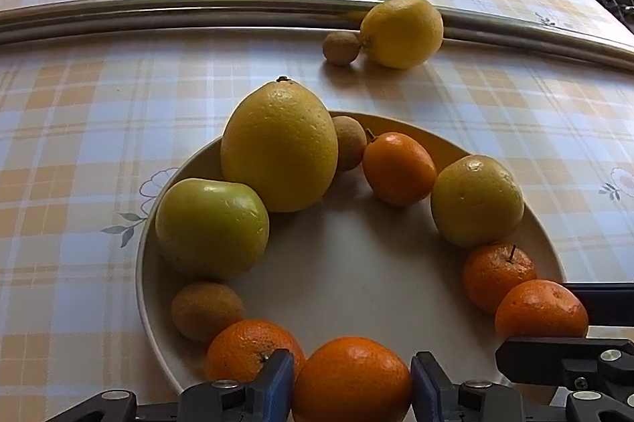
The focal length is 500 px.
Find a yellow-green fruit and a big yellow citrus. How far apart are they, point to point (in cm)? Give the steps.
Yellow-green fruit: at (476, 199), depth ≈ 23.3 cm
Big yellow citrus: at (280, 153), depth ≈ 21.4 cm
Gap across the image ≈ 9.2 cm
Depth gap = 23.3 - 21.4 = 1.9 cm
Straight-line distance = sqrt(gap across the image^2 + depth gap^2) = sqrt(9.2^2 + 1.9^2) = 9.4 cm
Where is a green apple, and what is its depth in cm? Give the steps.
Position in the image: (210, 225)
Edges: (154, 224), (268, 235)
Apparent span = sqrt((268 - 154)^2 + (235 - 224)^2) = 115 px
Actual span ≈ 4.8 cm
Depth = focal length * actual span / apparent span = 500 * 4.8 / 115 = 20.9 cm
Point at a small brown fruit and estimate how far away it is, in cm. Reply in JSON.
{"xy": [342, 47], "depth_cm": 33.4}
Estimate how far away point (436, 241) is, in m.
0.26
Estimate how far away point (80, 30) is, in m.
0.31
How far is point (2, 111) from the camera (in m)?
0.26
